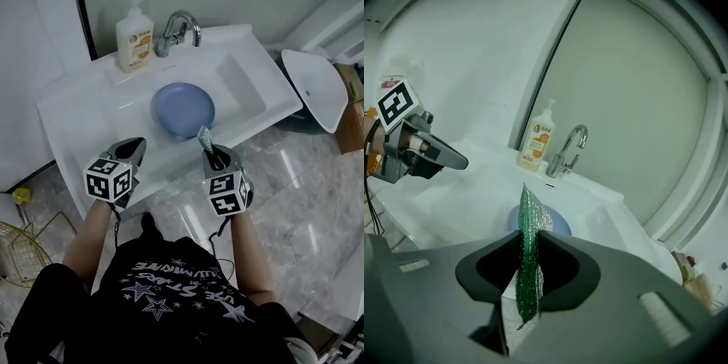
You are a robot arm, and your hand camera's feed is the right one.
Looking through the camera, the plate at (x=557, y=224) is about 42.2 cm away.
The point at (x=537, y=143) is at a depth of 40.7 cm.
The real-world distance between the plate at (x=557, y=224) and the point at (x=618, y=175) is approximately 57.6 cm.
